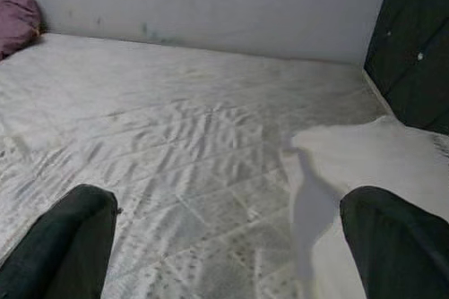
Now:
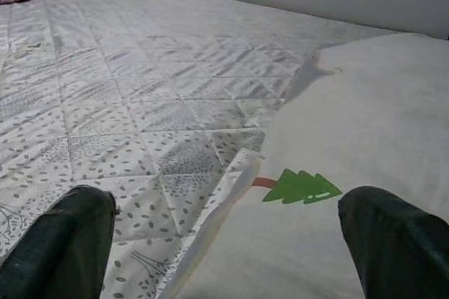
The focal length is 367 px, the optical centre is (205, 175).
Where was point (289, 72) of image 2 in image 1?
[257, 137]
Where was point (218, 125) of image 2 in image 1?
[228, 226]
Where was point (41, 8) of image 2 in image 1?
out of view
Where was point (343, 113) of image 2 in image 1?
hidden
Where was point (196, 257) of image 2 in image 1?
out of view
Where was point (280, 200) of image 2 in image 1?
out of view
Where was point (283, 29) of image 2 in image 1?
[228, 78]
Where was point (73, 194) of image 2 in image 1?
on the gripper
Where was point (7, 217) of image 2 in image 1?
out of view
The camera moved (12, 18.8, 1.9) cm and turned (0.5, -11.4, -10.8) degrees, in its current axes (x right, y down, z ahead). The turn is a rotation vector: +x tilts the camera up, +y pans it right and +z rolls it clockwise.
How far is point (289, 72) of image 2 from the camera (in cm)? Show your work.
Same point in image 1: (257, 137)
Lens distortion: small
Corrected for the turn = (257, 137) rotated by (-0.5, 11.4, 10.8) degrees = (341, 156)
Parallax in y = 156 - 72 = 84 px
Pixels from centre = 156 - 175 = -19 px
Depth = (focal length × move down - pixels from centre × move ahead) / parallax = (367 × 18.8 - (-19) × 1.9) / 84 = (6899.6 - (-36.1)) / 84 = 6935.7 / 84 = 82.6 cm
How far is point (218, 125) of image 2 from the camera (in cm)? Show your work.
Same point in image 1: (228, 226)
Lens distortion: small
Corrected for the turn = (228, 226) rotated by (-0.5, 11.4, 10.8) degrees = (292, 241)
Parallax in y = 241 - 125 = 116 px
Pixels from centre = 241 - 175 = 66 px
Depth = (focal length × move down - pixels from centre × move ahead) / parallax = (367 × 18.8 - 66 × 1.9) / 116 = (6899.6 - 125.4) / 116 = 6774.2 / 116 = 58.4 cm
